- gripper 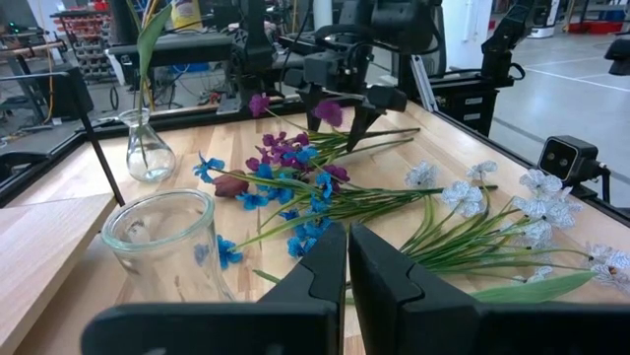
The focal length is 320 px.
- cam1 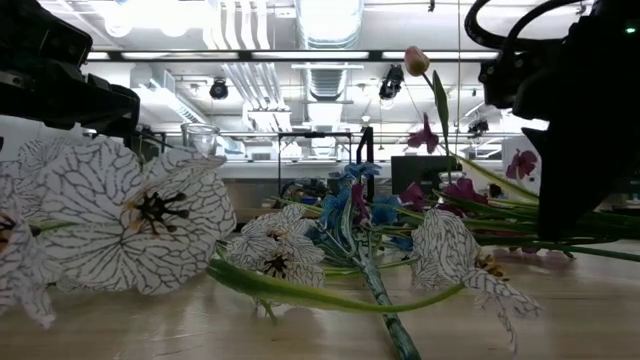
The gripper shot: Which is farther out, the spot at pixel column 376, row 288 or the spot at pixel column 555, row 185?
the spot at pixel column 555, row 185
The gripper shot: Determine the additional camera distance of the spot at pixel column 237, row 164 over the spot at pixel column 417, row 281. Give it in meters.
0.495 m
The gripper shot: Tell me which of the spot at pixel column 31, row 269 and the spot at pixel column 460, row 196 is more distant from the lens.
the spot at pixel column 460, row 196
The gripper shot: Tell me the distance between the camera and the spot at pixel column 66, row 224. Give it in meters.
0.351 m
